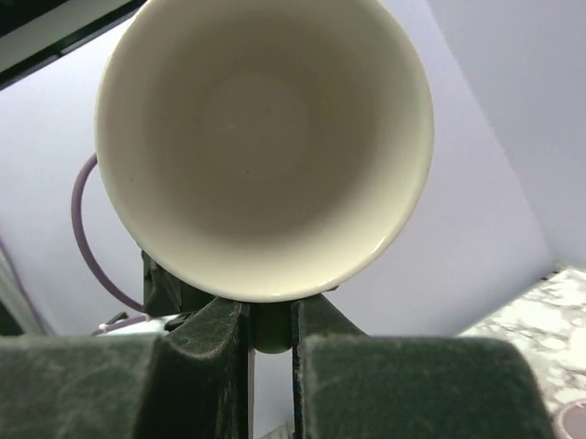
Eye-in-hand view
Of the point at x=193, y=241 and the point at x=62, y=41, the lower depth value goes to the point at x=193, y=241.
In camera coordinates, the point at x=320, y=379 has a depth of 3.3cm.
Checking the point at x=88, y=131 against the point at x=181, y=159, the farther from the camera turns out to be the point at x=88, y=131.
